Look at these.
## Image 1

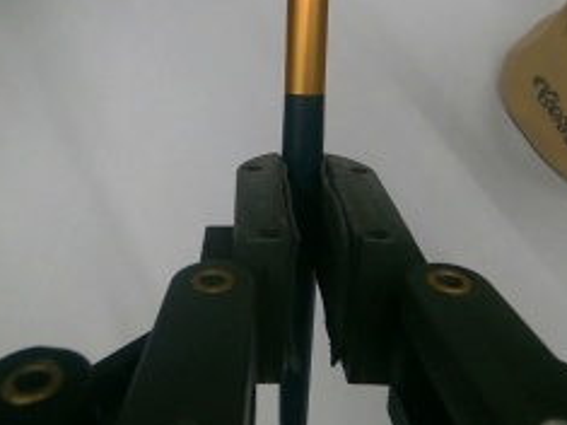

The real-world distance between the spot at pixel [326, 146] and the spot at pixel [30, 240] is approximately 13.9 centimetres.
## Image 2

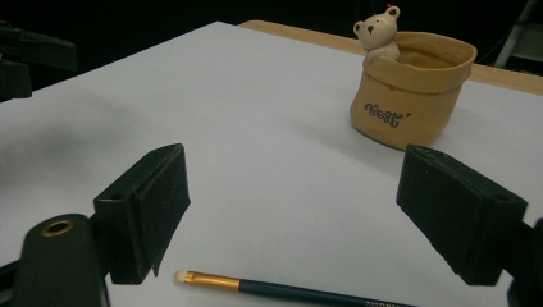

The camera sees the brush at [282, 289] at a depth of 15.9 centimetres.
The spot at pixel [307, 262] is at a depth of 17.7 centimetres.
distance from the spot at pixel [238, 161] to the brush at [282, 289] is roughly 12.3 centimetres
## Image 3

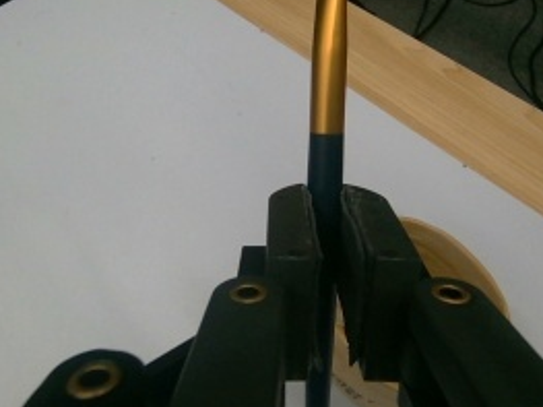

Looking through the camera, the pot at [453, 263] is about 19.3 centimetres away.
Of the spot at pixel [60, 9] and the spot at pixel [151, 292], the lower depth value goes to the spot at pixel [151, 292].
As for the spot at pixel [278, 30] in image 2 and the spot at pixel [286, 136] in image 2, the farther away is the spot at pixel [278, 30] in image 2.
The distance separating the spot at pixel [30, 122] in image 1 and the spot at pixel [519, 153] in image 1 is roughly 22.9 centimetres.
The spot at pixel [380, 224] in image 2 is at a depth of 19.2 centimetres.
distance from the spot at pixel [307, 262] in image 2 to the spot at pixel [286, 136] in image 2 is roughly 13.1 centimetres
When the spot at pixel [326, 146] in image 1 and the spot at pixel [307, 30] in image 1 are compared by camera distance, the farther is the spot at pixel [326, 146] in image 1.
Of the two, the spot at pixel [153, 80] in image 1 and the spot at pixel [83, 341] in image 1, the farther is the spot at pixel [153, 80] in image 1.
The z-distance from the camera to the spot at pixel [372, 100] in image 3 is 36.1 centimetres.
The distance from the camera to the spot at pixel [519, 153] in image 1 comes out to 23.9 centimetres.
